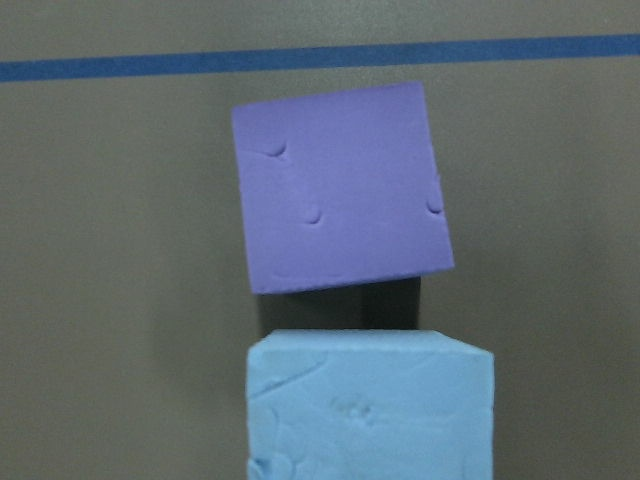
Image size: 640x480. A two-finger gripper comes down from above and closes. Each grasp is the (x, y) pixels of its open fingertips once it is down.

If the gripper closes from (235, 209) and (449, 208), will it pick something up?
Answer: Yes

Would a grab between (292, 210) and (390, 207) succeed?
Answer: No

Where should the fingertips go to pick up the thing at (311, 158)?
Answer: [[227, 218], [452, 188]]

